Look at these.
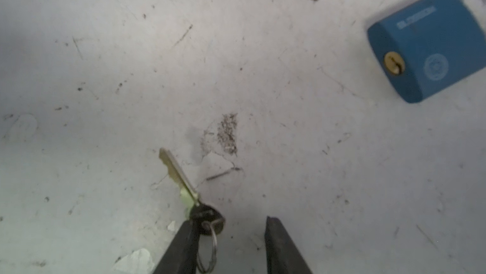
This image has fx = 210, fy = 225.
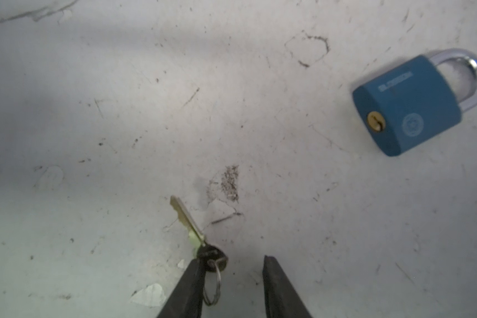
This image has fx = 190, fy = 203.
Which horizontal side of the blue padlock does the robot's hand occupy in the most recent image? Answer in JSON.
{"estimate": "left"}
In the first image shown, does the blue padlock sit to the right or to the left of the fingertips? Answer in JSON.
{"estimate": "right"}
